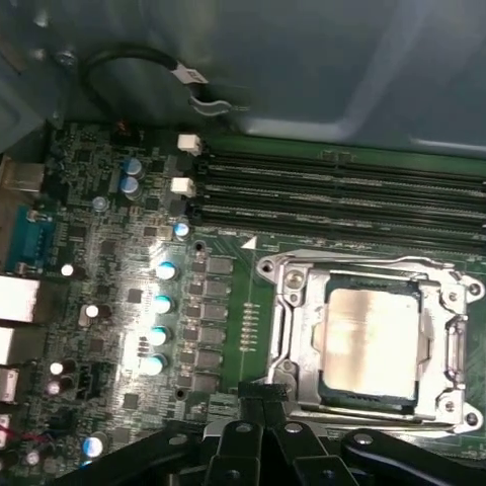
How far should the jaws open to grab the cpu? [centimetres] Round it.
approximately 4 centimeters
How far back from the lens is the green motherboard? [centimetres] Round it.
approximately 18 centimeters
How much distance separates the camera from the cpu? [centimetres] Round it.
approximately 17 centimeters
